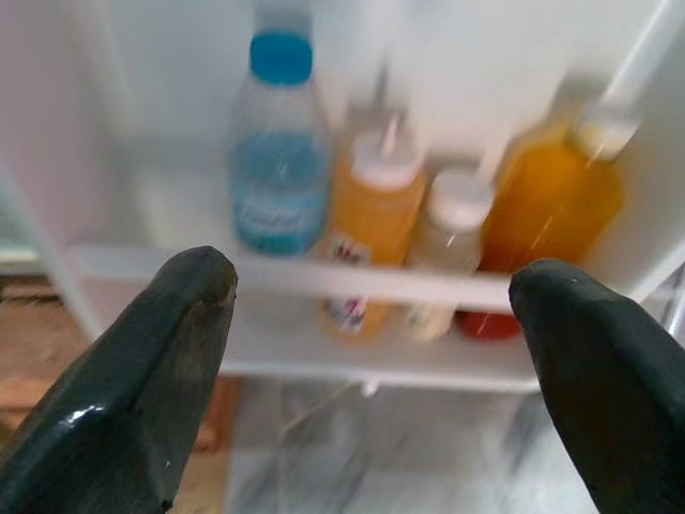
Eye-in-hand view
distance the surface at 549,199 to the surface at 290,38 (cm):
16.5
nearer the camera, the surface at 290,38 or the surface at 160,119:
surface at 290,38
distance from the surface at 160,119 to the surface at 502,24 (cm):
19.4
